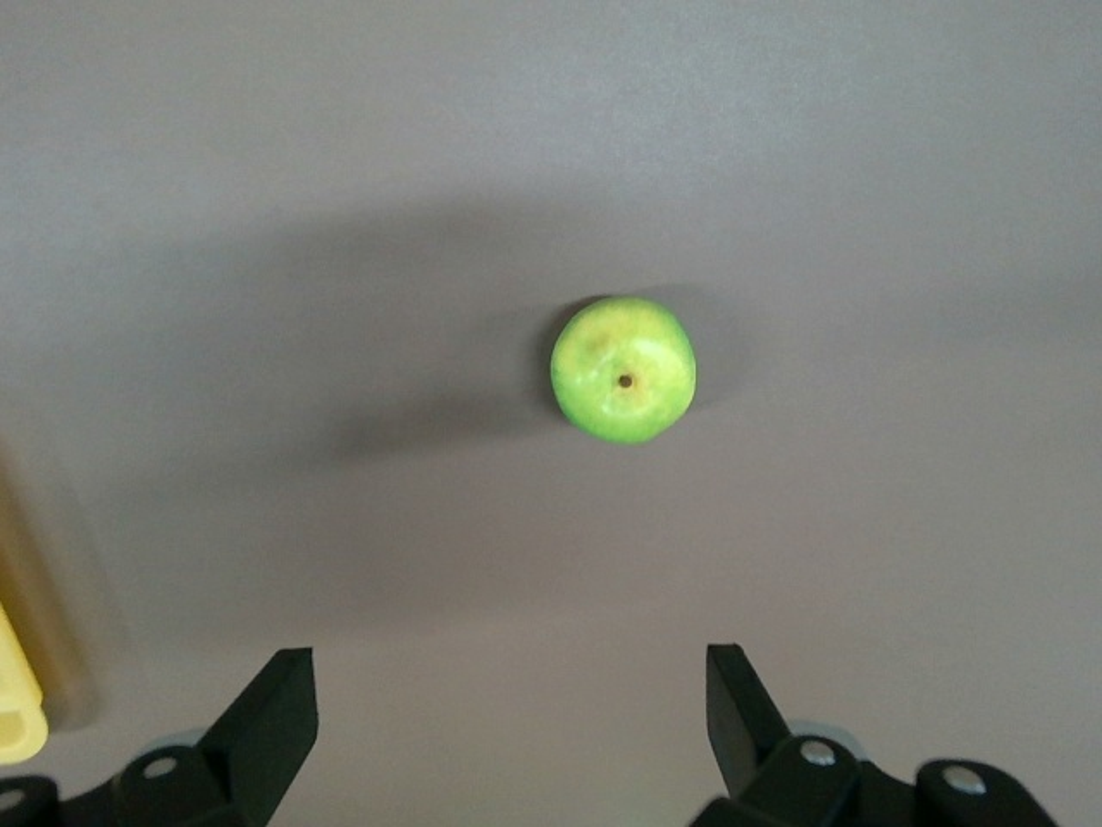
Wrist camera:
Measure the width of the apple from the image. (in millimetres) Reply in plain English. -> The width across the apple works out to 77 millimeters.
